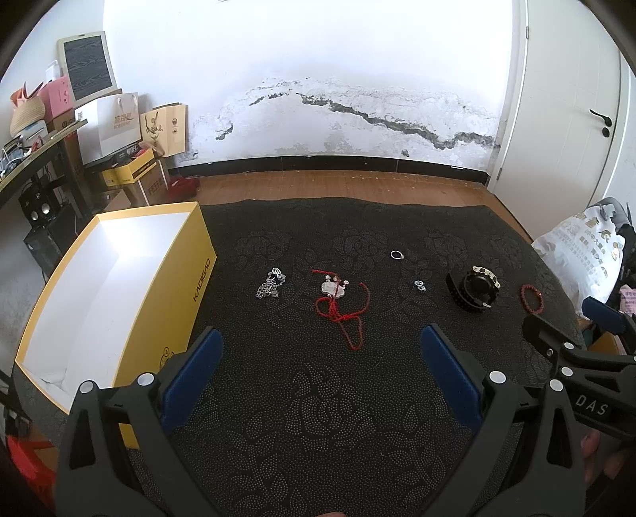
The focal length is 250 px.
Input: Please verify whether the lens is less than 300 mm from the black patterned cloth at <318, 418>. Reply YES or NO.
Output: YES
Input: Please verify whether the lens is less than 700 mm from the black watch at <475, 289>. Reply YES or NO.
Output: YES
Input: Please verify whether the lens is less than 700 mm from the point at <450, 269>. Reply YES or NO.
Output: YES
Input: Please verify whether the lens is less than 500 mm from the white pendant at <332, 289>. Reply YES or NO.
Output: YES
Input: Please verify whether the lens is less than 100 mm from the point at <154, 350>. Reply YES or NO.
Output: NO
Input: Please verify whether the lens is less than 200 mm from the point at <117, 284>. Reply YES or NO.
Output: NO
